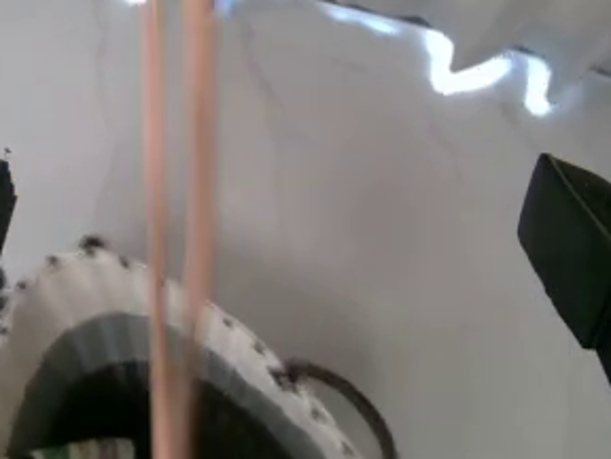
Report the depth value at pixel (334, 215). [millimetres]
1188 millimetres
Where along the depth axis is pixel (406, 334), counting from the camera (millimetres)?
1160 millimetres
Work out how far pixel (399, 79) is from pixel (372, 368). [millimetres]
524 millimetres
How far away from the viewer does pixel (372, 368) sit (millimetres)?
1135 millimetres
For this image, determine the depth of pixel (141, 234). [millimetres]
1099 millimetres
